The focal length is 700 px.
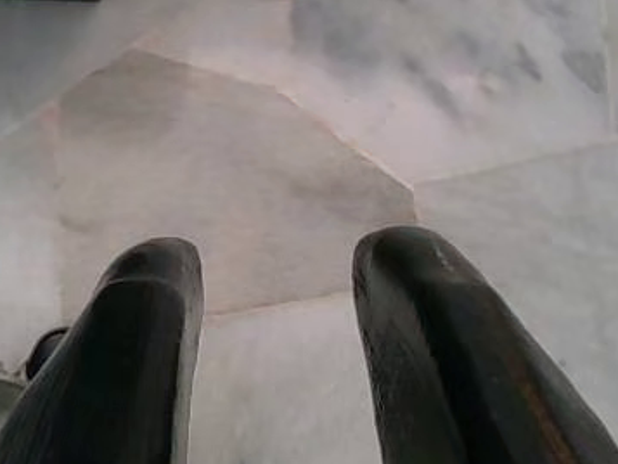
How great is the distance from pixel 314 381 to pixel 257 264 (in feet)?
0.392

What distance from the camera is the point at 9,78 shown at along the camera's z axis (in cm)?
60.3

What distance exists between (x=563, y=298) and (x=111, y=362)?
70.9 centimetres

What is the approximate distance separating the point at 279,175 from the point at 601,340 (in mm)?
356

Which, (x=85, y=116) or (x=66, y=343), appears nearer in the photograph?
(x=66, y=343)

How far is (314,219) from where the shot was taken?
26.11 inches

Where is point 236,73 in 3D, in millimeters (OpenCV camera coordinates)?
(-69, -150, 651)

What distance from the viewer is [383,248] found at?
9.4 centimetres

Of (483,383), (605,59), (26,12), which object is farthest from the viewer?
(605,59)

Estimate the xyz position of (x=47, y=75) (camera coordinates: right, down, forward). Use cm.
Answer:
(-23.9, -14.3, 61.0)

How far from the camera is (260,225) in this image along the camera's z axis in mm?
651

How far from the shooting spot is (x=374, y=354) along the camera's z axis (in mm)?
100

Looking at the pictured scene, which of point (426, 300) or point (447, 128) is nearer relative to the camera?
point (426, 300)

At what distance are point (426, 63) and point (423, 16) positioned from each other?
0.154 feet

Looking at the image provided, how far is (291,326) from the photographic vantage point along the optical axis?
0.653 m

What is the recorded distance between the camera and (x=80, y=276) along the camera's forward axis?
24.06 inches

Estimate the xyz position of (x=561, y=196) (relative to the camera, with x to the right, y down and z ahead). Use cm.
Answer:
(24.6, -3.6, 72.3)

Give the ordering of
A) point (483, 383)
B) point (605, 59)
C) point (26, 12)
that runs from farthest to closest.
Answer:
point (605, 59) → point (26, 12) → point (483, 383)

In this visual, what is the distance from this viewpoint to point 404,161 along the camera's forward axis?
0.686 meters

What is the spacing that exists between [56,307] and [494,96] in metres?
0.465

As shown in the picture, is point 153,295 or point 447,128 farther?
point 447,128

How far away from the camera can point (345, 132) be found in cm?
67.3

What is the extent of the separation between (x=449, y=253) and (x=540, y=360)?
0.021m
